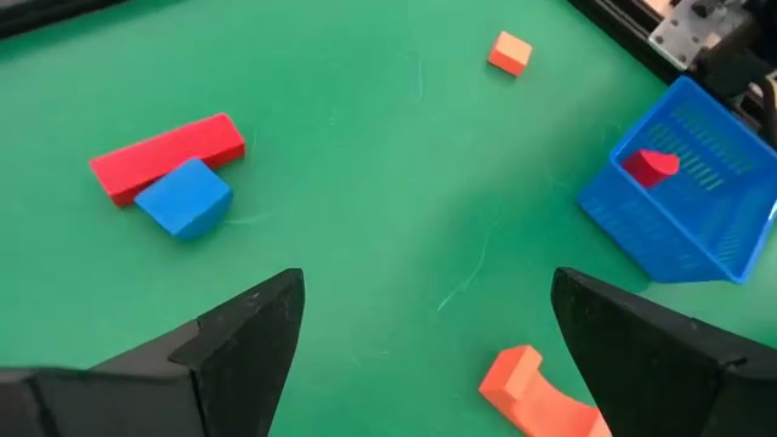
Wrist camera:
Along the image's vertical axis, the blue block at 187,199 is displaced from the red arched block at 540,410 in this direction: up.
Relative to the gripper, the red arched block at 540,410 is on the right.
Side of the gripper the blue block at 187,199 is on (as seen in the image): left
